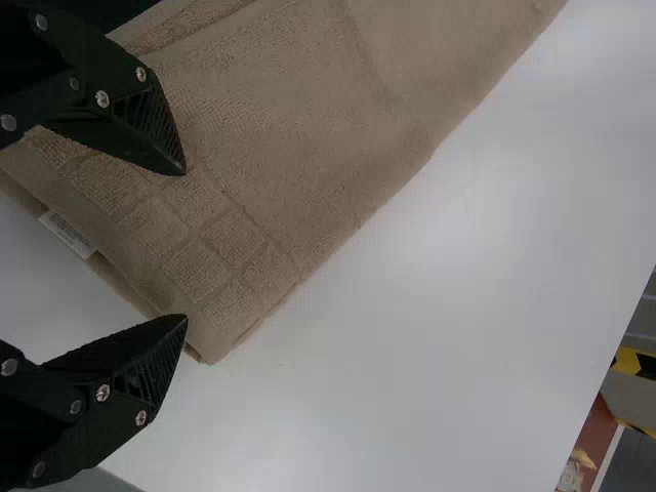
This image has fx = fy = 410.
shallower of the spot at pixel [109, 151] and the white tag @ [68, 234]: the spot at pixel [109, 151]
the spot at pixel [408, 169] z distance from camera: 29 cm
far object the spot at pixel [513, 246] vs the spot at pixel [98, 106]: the spot at pixel [513, 246]
the spot at pixel [150, 364] observed depth: 13 cm
the spot at pixel [82, 395] vs the spot at pixel [639, 82] farther: the spot at pixel [639, 82]
